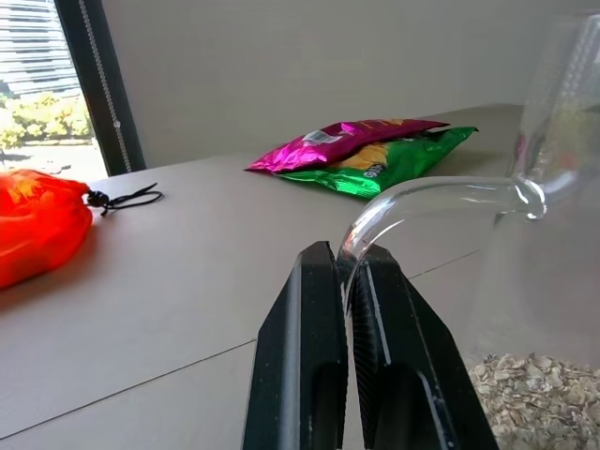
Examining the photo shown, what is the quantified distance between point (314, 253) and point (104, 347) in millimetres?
162

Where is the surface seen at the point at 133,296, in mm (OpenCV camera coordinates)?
(-104, 44, 229)

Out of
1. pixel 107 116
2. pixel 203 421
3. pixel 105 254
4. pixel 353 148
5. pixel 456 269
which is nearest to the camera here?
pixel 203 421

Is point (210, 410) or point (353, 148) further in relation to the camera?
point (353, 148)

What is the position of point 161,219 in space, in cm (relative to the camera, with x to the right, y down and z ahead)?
(-12.9, -0.6, 34.3)

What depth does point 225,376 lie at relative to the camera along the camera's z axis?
6.47 inches

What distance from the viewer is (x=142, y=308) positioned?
217 millimetres

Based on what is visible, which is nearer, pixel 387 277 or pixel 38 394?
pixel 387 277

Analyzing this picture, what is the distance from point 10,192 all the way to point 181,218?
130 millimetres

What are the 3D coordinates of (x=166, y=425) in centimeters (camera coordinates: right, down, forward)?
(-5.3, 7.9, 14.4)

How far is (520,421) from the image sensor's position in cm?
12.8

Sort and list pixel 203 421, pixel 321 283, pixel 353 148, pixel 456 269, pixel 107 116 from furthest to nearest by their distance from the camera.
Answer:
pixel 107 116 > pixel 353 148 > pixel 456 269 > pixel 203 421 > pixel 321 283

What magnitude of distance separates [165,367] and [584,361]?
0.18 metres

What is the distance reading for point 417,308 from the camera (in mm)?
69

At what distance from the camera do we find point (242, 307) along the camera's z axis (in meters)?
0.21

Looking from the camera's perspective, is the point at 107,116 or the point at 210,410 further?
the point at 107,116

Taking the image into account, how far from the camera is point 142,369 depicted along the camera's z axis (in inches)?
6.81

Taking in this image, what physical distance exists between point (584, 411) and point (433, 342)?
4.42 inches

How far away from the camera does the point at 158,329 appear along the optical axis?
19.9cm

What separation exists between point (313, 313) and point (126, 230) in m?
0.31

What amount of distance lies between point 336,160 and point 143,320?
0.776ft

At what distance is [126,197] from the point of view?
0.39m

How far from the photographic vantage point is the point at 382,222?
8.9 cm
